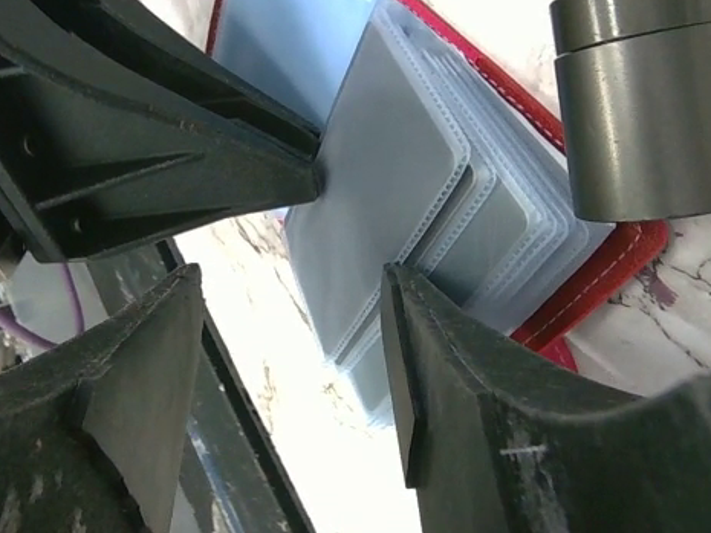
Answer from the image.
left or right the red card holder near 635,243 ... Right.
